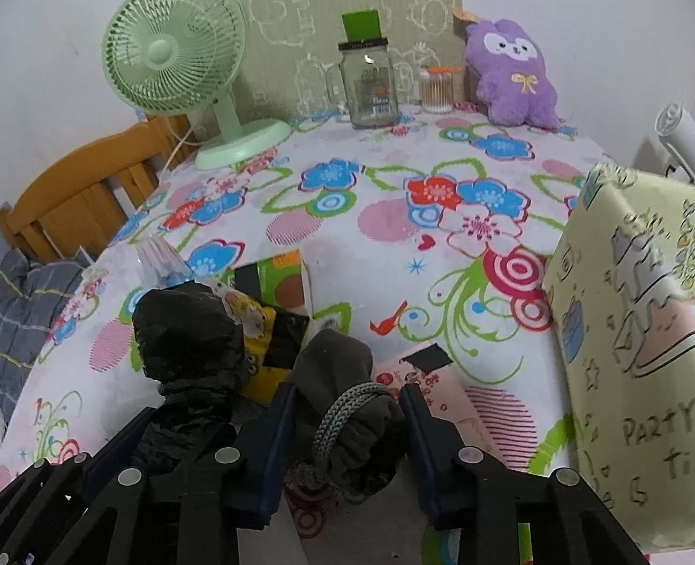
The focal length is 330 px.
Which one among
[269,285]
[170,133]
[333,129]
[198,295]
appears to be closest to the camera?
[198,295]

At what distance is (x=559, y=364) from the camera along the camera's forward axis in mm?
154

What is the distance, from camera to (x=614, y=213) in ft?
0.315

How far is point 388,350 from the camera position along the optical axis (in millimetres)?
183

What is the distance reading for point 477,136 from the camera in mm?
387

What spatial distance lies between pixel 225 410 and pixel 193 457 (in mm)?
29

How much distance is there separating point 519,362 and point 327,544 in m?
0.136

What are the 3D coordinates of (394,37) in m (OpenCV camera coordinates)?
(0.081, -0.432, 0.458)

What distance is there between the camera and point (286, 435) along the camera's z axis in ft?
0.293

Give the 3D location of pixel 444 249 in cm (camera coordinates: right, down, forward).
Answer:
(7.1, -2.5, 23.6)

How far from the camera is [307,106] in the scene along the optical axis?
563mm

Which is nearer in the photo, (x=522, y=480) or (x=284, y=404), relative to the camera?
(x=522, y=480)

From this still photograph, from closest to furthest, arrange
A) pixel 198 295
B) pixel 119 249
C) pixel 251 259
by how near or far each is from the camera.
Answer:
1. pixel 198 295
2. pixel 251 259
3. pixel 119 249

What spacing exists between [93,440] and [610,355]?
0.305 m

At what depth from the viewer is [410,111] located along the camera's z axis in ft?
1.653

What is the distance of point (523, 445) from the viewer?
0.128m

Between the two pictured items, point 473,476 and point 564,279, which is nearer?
point 473,476

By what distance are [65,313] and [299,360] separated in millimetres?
352

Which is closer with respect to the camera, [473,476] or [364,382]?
[473,476]

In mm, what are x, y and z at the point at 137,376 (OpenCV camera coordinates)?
(-155, 66, 200)

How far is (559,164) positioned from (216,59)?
0.440m

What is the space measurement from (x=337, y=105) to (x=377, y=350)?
530 mm

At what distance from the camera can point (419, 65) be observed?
491 mm
